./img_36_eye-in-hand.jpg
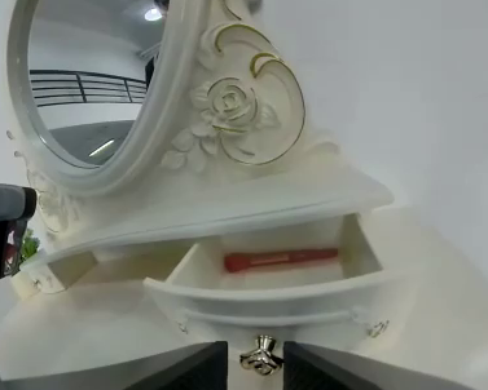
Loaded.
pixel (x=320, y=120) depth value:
23.6 centimeters
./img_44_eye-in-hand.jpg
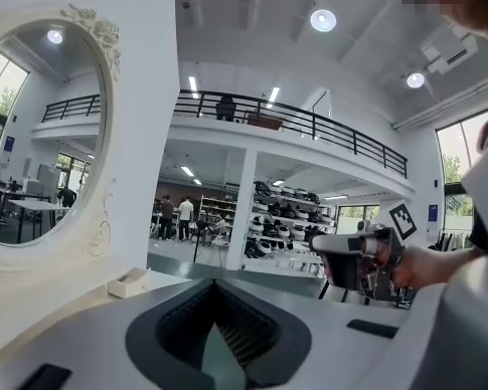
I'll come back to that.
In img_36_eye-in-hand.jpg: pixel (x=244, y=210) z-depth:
16.1 centimeters
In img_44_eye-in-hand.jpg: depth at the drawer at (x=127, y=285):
34.0 centimeters
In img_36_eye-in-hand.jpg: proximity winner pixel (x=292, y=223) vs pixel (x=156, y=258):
pixel (x=292, y=223)
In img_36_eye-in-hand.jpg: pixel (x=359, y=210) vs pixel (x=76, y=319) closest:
pixel (x=359, y=210)
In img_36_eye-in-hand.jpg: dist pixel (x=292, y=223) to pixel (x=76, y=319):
37.8 centimeters
